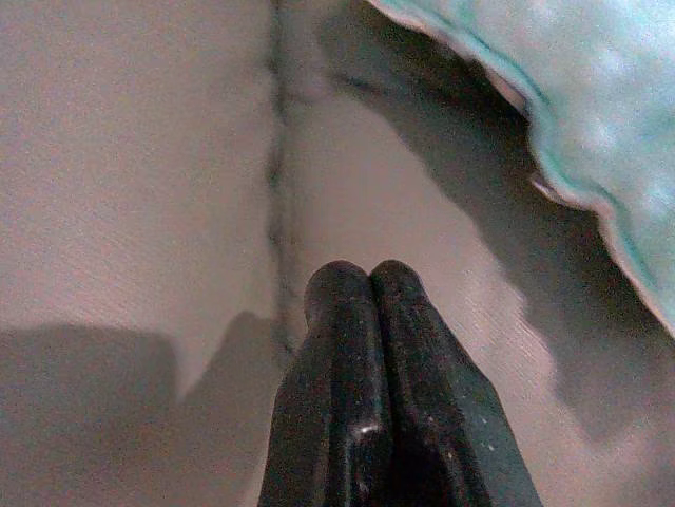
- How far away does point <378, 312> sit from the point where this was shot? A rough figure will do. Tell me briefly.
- The depth is 0.08 m.
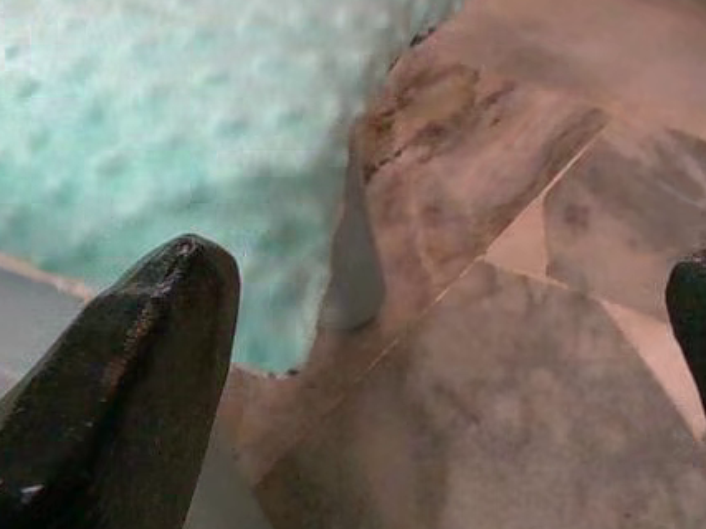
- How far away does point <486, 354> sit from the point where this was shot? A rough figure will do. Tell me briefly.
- The depth is 0.60 m.
